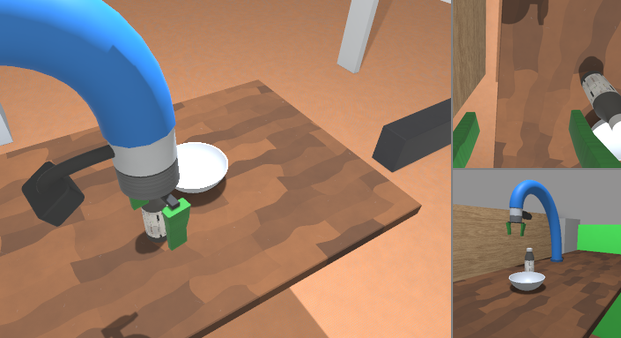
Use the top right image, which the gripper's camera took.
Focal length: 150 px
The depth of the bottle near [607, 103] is 9.0 inches.
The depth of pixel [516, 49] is 11.7 inches.
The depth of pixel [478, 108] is 59.6 inches.
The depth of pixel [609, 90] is 9.8 inches.
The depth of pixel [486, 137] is 67.8 inches.
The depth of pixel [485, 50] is 47.9 inches.
